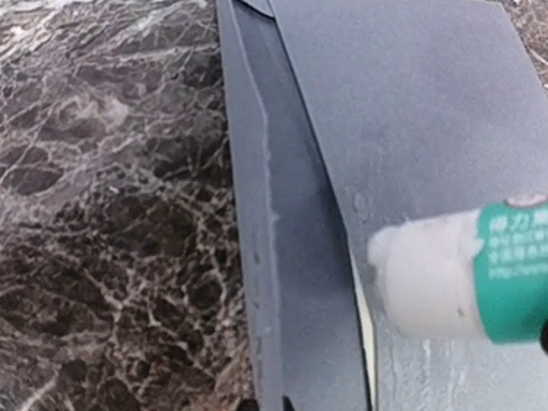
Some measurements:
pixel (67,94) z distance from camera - 13.1 centimeters
